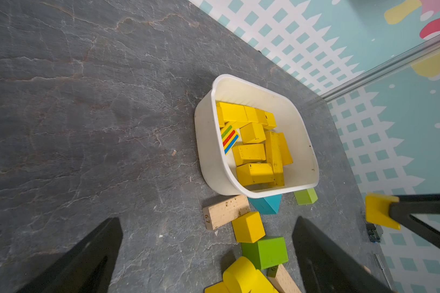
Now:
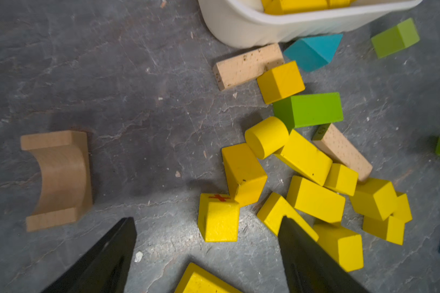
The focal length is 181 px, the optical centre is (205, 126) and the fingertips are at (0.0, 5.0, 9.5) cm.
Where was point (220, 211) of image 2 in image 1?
out of view
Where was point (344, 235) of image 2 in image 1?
out of view
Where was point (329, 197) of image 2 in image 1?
out of view
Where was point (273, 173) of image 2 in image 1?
out of view
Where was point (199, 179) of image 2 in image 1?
out of view
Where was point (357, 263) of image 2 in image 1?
out of view
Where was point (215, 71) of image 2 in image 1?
[205, 212]
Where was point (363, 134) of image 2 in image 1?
[297, 268]
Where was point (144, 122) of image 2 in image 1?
[143, 261]
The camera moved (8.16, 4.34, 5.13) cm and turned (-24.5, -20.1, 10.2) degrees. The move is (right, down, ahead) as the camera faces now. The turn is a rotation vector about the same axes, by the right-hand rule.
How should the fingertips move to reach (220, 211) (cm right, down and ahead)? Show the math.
Same point in image 1: out of view, so can't triangulate
Depth by eye ≈ 14.7 cm
Right of the camera ≈ 1.2 cm
Down from the camera ≈ 6.4 cm
Offset = (right, down, depth) - fingertips = (1.2, 6.4, 14.7) - (0.0, 5.0, 9.5) = (1.2, 1.4, 5.2) cm
Between the fingers? no
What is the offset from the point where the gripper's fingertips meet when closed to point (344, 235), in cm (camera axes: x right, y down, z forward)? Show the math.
Same point in image 1: out of view, so can't triangulate
Depth by eye ≈ 17.6 cm
Right of the camera ≈ 13.6 cm
Down from the camera ≈ 9.9 cm
Offset = (right, down, depth) - fingertips = (13.6, 9.9, 17.6) - (0.0, 5.0, 9.5) = (13.6, 4.9, 8.1) cm
Between the fingers? no
